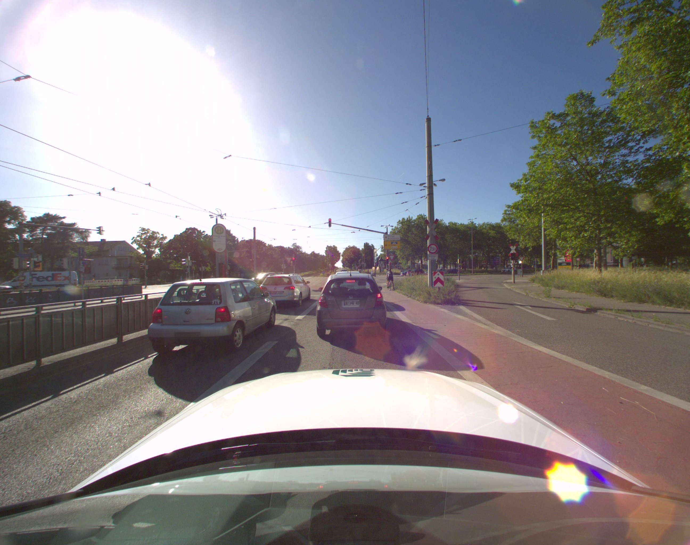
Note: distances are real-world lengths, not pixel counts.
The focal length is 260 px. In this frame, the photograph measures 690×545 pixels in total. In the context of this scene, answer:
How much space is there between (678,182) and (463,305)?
10071 millimetres

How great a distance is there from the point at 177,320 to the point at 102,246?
102 metres

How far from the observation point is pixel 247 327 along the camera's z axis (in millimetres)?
5511

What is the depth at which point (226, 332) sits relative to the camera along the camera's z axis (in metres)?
4.75

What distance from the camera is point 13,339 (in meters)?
3.83

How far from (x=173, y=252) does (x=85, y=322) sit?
83151 mm

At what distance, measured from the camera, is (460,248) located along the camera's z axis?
79768 mm

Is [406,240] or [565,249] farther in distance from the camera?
[406,240]

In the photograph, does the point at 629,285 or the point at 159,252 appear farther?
the point at 159,252

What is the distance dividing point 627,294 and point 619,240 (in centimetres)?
1060

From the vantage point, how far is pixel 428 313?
929 centimetres

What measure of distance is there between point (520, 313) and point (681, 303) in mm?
5176

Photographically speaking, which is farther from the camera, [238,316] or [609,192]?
[609,192]

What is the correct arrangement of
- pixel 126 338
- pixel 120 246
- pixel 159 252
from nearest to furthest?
pixel 126 338 → pixel 159 252 → pixel 120 246

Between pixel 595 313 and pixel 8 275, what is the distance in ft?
323

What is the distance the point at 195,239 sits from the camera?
6701 centimetres

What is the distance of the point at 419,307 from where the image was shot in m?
10.8

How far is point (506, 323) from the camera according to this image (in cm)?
742

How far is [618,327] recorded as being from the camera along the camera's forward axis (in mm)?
6900

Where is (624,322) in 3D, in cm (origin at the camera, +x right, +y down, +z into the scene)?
(794, 147, 746)

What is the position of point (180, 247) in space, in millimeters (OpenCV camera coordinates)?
(-41011, -5577, 62441)

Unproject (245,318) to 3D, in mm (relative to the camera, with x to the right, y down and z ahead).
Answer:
(-2210, 997, 5472)

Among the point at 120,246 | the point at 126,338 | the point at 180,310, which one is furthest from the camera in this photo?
the point at 120,246
